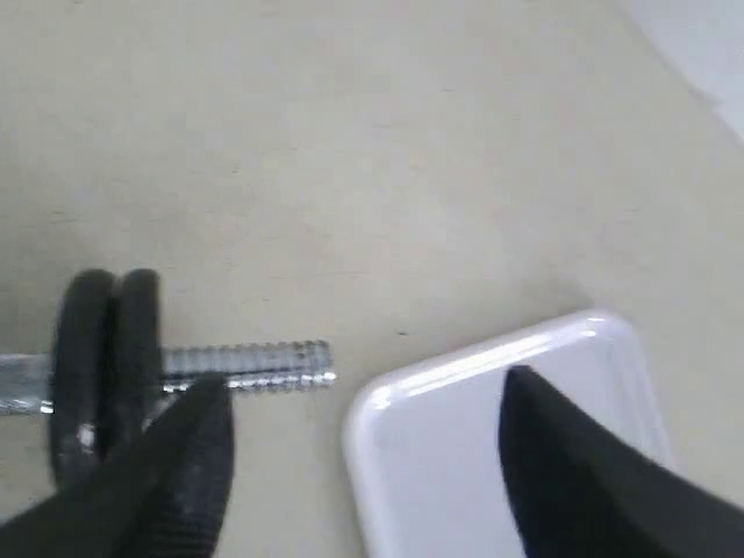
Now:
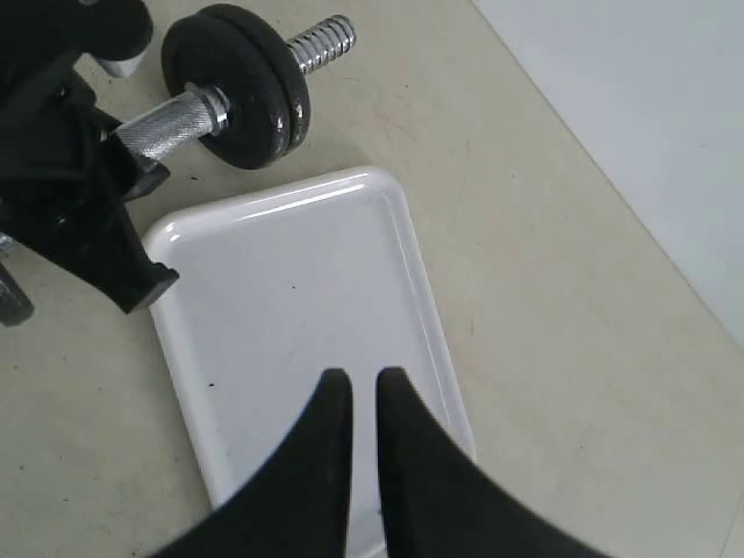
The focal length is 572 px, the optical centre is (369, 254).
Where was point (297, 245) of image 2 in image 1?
hidden
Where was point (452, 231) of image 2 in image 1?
[697, 384]
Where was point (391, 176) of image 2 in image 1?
[618, 318]
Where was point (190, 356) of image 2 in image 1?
[397, 553]
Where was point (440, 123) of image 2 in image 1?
[671, 250]
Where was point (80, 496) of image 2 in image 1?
out of view
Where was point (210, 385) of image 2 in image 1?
out of view
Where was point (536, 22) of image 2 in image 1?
out of view
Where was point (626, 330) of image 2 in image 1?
out of view
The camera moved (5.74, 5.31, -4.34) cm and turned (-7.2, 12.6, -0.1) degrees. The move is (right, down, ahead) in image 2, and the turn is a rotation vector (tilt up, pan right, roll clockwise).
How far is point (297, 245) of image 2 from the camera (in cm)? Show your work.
Match in image 1: hidden, so can't triangulate
Estimated depth ~ 39.6 cm
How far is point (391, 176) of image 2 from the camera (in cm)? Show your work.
Match in image 1: (618, 318)
Lens distortion: small
Without the rotation = (618, 318) rotated by (7.2, -12.6, 0.1) degrees = (478, 244)
Disparity in x = 478 - 391 = 87 px
Pixels from centre = 478 - 369 = 109 px
Depth = (focal length * move right - pixels from centre * move ahead) / disparity = (572 * 5.74 - 109 * (-4.34)) / 87 = (3283.28 - (-473.06)) / 87 = 3756.34 / 87 = 43.2 cm
